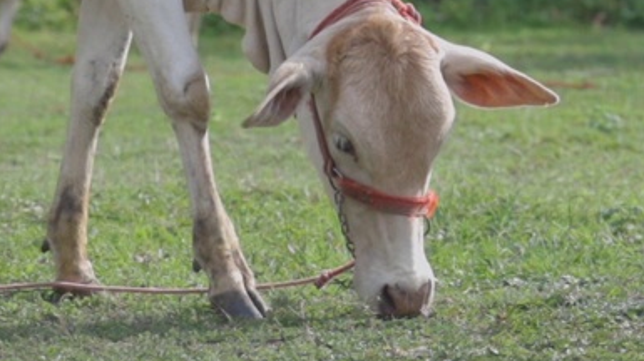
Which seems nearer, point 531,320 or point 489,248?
point 531,320

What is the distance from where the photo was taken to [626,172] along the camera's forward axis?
16.5 m

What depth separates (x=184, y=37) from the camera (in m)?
11.2

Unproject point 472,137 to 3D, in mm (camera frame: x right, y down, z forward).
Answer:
(745, -211, 19039)

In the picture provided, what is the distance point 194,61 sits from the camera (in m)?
11.2

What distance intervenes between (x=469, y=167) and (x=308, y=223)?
3.03 m

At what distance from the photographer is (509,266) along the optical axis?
12.5 meters

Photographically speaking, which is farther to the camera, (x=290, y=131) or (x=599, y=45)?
(x=599, y=45)

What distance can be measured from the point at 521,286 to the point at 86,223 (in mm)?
1426

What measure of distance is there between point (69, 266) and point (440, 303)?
1.37 metres

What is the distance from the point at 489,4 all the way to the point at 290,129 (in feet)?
48.0

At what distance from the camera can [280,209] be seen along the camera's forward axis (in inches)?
576

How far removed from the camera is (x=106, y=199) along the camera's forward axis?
49.2 feet

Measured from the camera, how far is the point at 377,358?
386 inches

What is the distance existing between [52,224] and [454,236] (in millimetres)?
1937

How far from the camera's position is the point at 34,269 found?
12804 millimetres

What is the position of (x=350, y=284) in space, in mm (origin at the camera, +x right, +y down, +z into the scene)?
(88, 323, 11915)

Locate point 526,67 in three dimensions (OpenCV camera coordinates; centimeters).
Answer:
(138, -76, 2594)

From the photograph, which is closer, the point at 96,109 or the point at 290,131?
the point at 96,109

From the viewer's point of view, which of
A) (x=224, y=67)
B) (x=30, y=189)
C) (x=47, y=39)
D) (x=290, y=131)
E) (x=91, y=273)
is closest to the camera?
(x=91, y=273)

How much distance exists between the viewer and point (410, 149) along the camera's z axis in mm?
10357

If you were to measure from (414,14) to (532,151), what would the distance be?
7168mm

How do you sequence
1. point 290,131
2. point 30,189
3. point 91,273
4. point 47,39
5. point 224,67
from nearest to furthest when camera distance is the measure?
point 91,273, point 30,189, point 290,131, point 224,67, point 47,39
